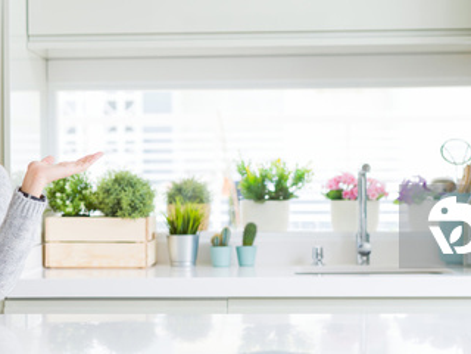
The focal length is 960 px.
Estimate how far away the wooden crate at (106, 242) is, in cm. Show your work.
Edges: (43, 242), (156, 242)
Physical size ≈ 32.2 cm
Size in the image = 156 - 43 = 113 px
Depth = focal length * physical size / size in the image = 960 * 32.2 / 113 = 273.6 cm
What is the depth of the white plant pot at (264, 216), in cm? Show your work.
Edges: (240, 216), (289, 216)
Physical size ≈ 15.8 cm
Size in the image = 289 - 240 = 49 px
Depth = focal length * physical size / size in the image = 960 * 15.8 / 49 = 309.6 cm
